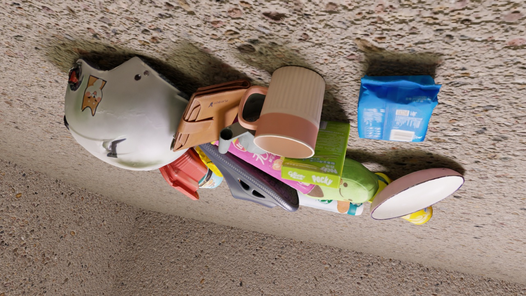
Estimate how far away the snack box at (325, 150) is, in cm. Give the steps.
Opposite edges: (321, 120), (310, 183)
Actual size across the line of sight ~ 10.1 cm
Size in pixels = sqrt((321 - 310)**2 + (183 - 120)**2) = 64 px
Focal length ~ 380 px
Distance = focal length * actual size / size in pixels = 380 * 10.1 / 64 = 60.0 cm
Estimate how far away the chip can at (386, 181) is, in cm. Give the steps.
Opposite edges: (378, 188), (432, 214)
Actual size across the line of sight ~ 14.5 cm
Size in pixels = sqrt((432 - 378)**2 + (214 - 188)**2) = 60 px
Distance = focal length * actual size / size in pixels = 380 * 14.5 / 60 = 91.8 cm
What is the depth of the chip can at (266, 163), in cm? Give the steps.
Opposite edges: (232, 142), (314, 187)
Actual size across the line of sight ~ 18.0 cm
Size in pixels = sqrt((314 - 232)**2 + (187 - 142)**2) = 94 px
Distance = focal length * actual size / size in pixels = 380 * 18.0 / 94 = 72.8 cm
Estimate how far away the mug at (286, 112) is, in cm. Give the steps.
Opposite edges: (284, 66), (284, 157)
Actual size across the line of sight ~ 12.7 cm
Size in pixels = 157 - 66 = 91 px
Distance = focal length * actual size / size in pixels = 380 * 12.7 / 91 = 53.0 cm
